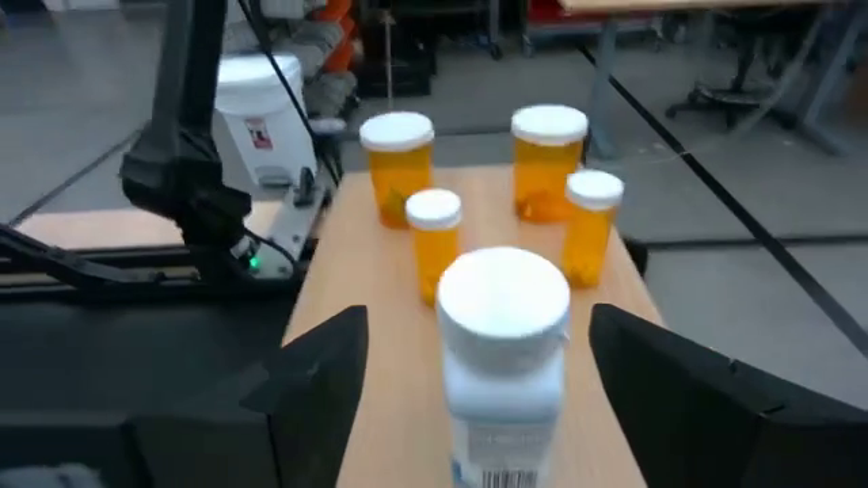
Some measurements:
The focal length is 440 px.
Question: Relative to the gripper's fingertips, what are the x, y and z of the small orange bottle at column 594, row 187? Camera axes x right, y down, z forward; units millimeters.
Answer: (66, -47, 103)

